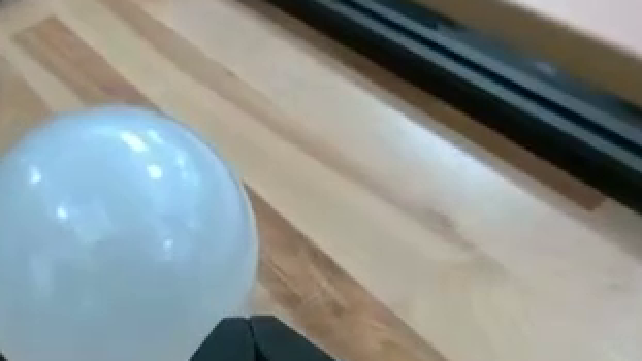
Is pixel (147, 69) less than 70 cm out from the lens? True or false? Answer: True
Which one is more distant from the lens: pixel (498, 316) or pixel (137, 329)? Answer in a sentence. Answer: Pixel (498, 316) is further.
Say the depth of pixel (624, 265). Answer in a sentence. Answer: That's 27.4 cm.
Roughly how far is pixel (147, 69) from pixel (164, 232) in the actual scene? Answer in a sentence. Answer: It's about 29.0 cm.
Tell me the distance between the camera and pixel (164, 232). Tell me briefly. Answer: About 12.2 cm.
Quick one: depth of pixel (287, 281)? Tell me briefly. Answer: Somewhere near 27.7 cm.
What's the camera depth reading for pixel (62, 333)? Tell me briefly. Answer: Approximately 11.7 cm.
